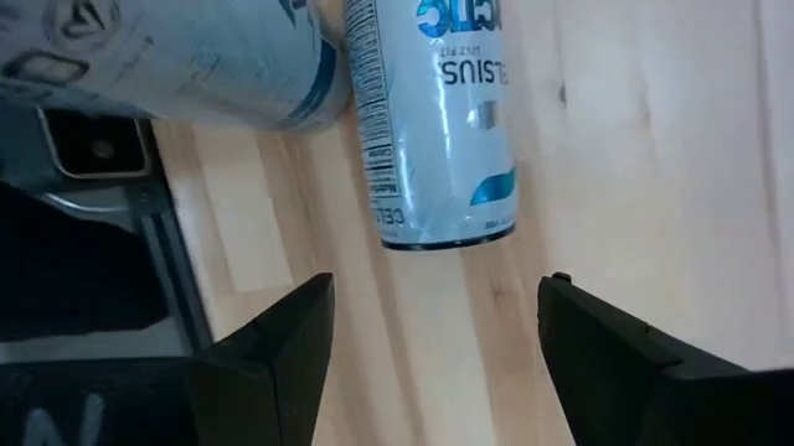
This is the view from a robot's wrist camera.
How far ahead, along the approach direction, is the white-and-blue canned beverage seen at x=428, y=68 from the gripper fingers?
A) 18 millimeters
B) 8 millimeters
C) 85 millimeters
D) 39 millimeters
D)
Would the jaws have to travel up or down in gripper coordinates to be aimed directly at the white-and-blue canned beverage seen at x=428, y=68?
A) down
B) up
B)
